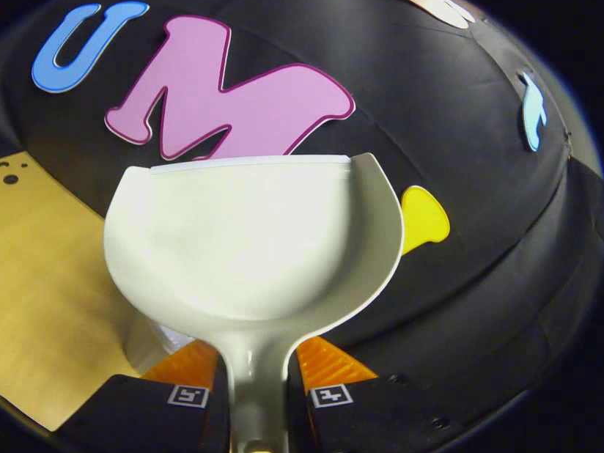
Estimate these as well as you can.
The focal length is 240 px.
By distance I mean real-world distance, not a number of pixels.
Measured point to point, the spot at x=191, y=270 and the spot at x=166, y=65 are 415 mm apart.
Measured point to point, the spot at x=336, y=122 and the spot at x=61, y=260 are 640 mm apart.
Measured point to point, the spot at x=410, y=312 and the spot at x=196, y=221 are 621 mm apart.
